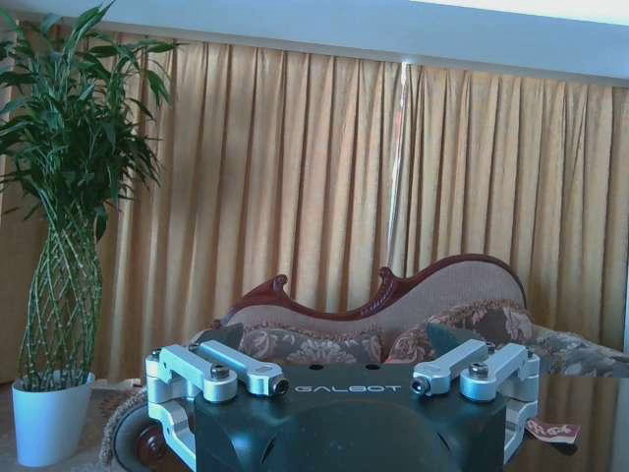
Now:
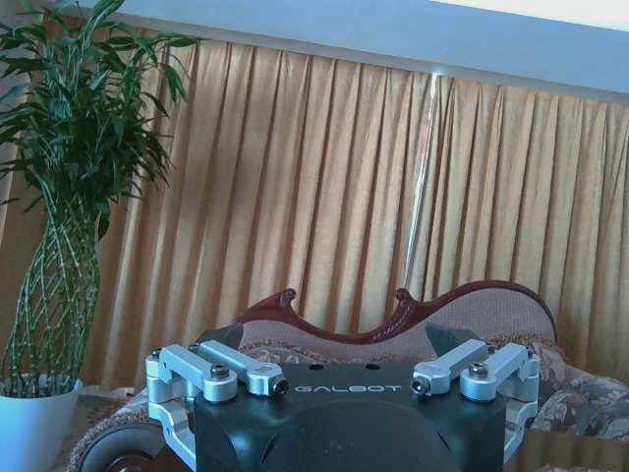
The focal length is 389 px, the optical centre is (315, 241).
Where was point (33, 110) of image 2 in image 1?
[27, 123]
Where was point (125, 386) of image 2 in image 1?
[131, 378]
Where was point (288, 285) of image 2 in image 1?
[279, 271]
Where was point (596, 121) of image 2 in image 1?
[555, 99]
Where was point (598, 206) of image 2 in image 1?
[560, 178]
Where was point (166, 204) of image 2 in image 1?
[157, 202]
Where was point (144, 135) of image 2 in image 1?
[133, 139]
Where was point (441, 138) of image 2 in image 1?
[414, 123]
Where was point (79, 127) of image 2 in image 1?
[72, 136]
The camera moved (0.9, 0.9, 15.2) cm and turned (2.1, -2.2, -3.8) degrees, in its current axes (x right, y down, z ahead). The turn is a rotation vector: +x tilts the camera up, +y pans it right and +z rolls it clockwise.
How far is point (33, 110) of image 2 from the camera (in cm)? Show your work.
Same point in image 1: (27, 123)
Lens distortion: small
Without the rotation = (27, 123) rotated by (-2.1, 2.2, 3.8) degrees = (60, 124)
Parallax in x = 60 - 33 = 27 px
Pixels from centre = 60 - 315 = -255 px
Depth = (focal length * move right - pixels from centre * move ahead) / parallax = (389 * 0.9 - (-255) * 15.2) / 27 = (350.1 - (-3876)) / 27 = 4226.1 / 27 = 156.5 cm
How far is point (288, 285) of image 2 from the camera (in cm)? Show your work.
Same point in image 1: (279, 271)
Lens distortion: small
Without the rotation = (279, 271) rotated by (-2.1, 2.2, 3.8) degrees = (292, 283)
Parallax in x = 292 - 288 = 4 px, too small to triangulate
Depth ~ 244.2 cm
